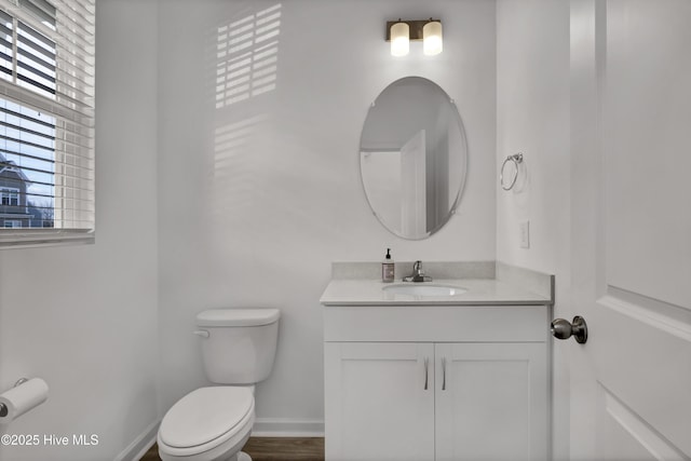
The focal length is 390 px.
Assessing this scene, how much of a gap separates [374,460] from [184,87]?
2093 mm

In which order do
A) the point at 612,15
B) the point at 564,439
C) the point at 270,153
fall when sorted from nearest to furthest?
the point at 612,15 < the point at 564,439 < the point at 270,153

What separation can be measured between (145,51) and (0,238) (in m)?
1.29

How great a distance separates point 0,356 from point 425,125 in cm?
204

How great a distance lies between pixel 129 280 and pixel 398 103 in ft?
5.48

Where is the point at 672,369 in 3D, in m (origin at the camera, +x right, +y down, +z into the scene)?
(0.49, 0.21, 0.58)

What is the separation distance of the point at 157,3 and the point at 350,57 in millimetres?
1123

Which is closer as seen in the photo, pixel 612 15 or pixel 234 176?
pixel 612 15

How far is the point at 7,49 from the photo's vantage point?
128cm

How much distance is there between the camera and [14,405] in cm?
112

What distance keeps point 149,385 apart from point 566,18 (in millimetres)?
2538

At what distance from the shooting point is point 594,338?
0.80 metres

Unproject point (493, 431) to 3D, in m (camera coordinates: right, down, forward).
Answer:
(0.58, 0.79, 1.53)

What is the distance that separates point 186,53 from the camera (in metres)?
2.20

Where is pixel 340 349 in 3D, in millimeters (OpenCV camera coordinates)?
(-19, 474, 1563)

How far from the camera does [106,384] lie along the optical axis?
1.74 m

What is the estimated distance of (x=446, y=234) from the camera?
2.16 metres

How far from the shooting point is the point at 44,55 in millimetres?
1452

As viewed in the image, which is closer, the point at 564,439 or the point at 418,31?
the point at 564,439

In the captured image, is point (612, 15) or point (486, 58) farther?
point (486, 58)

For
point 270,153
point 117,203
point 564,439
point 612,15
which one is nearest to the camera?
point 612,15

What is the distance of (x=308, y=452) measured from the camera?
2.00 meters

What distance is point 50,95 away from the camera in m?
1.48
